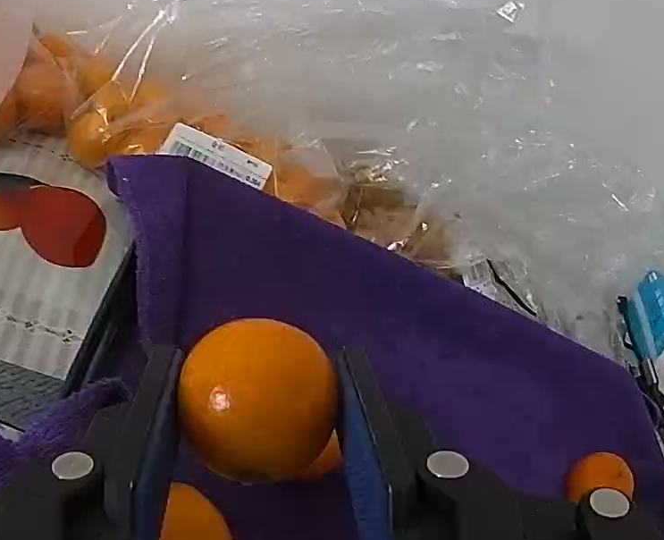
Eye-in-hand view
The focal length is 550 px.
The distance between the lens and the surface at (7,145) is 24.8 cm.
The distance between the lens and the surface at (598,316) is 43.8 cm.
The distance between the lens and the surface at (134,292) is 18.9 cm.
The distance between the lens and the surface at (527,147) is 36.3 cm.
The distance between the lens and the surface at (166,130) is 27.1 cm.
